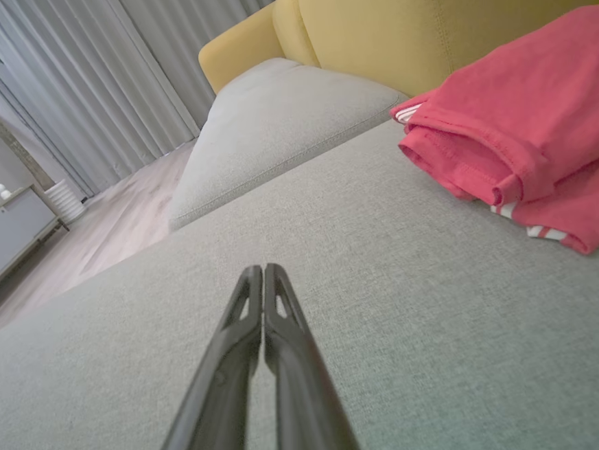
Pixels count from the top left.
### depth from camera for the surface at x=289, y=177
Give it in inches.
17.6 in

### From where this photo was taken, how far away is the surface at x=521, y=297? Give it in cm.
17.9 cm

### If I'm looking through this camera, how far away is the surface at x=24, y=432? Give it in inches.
9.4 in

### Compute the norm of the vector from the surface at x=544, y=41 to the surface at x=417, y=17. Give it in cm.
38.1 cm

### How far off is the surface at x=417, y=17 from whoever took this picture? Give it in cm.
57.7 cm

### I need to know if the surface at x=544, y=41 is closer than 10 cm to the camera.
no

